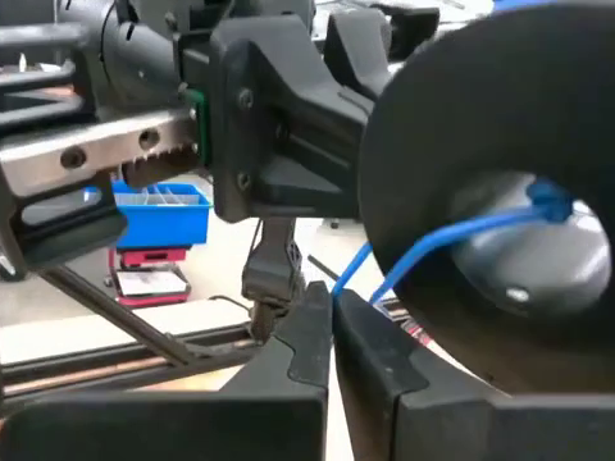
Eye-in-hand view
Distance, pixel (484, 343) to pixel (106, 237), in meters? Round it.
0.10 meters.
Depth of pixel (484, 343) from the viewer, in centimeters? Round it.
8 centimeters.
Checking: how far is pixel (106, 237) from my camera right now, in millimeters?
110 millimeters.
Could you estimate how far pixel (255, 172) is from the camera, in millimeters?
122 millimeters.
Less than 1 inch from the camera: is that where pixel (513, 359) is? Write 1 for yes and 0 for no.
0
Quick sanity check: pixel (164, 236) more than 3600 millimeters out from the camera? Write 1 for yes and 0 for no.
0
